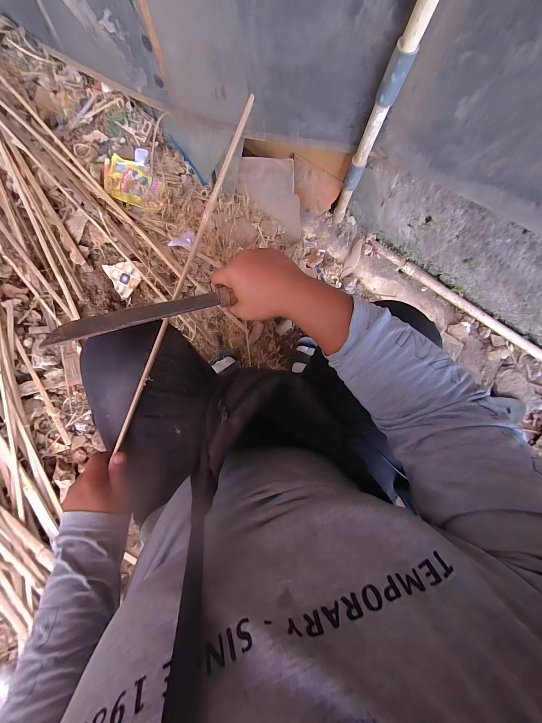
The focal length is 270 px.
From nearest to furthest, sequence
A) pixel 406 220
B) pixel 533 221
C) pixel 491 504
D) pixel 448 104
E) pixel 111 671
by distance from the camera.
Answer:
pixel 111 671 → pixel 491 504 → pixel 448 104 → pixel 533 221 → pixel 406 220

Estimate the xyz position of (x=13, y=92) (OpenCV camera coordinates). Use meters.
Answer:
(-0.732, -0.765, 0.782)

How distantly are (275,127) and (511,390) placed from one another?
91.5 cm

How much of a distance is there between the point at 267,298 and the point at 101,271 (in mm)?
677

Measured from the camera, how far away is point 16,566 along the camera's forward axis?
644mm

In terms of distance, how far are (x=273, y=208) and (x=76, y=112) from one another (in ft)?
2.092

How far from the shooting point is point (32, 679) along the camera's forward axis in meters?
0.269

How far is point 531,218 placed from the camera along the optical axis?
0.526 m

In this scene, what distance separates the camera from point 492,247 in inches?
24.56

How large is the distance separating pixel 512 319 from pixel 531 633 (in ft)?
2.821

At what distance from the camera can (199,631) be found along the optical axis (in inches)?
7.30

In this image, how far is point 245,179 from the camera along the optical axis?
773 mm

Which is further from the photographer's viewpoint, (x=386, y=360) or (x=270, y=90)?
(x=270, y=90)

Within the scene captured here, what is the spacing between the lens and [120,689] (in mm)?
173

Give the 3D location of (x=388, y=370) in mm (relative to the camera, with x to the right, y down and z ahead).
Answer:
(129, 10, 303)

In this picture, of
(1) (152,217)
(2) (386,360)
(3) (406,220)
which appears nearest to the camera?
(2) (386,360)

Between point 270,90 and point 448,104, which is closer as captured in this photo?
point 448,104

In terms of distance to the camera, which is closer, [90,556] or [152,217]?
[90,556]

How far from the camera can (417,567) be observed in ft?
0.668

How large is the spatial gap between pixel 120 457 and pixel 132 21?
2.765 feet

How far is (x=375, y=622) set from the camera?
0.178 metres

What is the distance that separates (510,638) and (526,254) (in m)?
0.716

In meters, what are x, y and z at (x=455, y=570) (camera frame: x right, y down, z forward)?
(0.127, 0.144, 0.189)
